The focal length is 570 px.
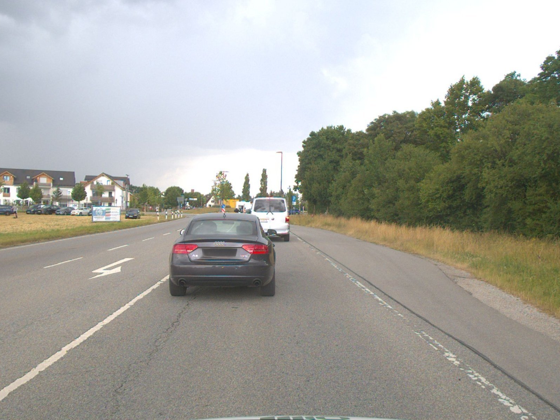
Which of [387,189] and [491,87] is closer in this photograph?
[387,189]

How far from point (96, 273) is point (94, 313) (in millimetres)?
5250

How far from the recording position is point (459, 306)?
9.20 m

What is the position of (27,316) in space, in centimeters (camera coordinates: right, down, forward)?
(-356, 143, 794)

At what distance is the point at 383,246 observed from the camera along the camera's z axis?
25.0m

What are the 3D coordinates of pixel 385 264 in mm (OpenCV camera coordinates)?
(3011, 1478, 16202)

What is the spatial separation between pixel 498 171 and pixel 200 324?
22.6 m

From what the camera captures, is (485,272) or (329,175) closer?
(485,272)

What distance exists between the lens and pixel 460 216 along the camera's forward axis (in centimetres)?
3472

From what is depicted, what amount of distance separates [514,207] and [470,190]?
18.4 ft

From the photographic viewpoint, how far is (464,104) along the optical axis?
50606mm

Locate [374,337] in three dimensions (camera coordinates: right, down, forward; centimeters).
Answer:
(112, 145, 671)

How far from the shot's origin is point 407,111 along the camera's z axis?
241 ft

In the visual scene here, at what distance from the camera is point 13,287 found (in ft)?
35.6

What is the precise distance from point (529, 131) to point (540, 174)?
2.12 metres

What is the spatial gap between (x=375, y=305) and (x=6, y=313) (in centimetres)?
556

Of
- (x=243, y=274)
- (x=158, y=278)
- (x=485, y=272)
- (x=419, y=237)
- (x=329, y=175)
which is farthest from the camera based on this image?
(x=329, y=175)

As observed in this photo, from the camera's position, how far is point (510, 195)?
26.3 metres

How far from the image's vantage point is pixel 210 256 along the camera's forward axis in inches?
349

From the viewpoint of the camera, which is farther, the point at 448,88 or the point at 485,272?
the point at 448,88

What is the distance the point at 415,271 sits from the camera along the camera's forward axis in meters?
14.7

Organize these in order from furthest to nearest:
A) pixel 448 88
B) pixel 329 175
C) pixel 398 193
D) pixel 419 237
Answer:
1. pixel 329 175
2. pixel 448 88
3. pixel 398 193
4. pixel 419 237

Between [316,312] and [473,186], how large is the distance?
25207 mm
